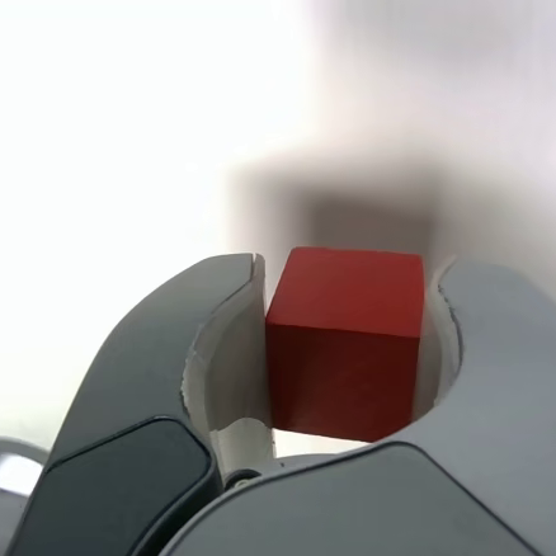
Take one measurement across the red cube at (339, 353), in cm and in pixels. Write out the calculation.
True size ≈ 5.3 cm
Opposite edges: (332, 436), (350, 251)
Size in pixels = √((350 - 332)² + (436 - 251)²) = 186 px
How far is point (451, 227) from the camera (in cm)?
19.0
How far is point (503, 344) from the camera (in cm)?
7.6
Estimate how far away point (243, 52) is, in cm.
16.5
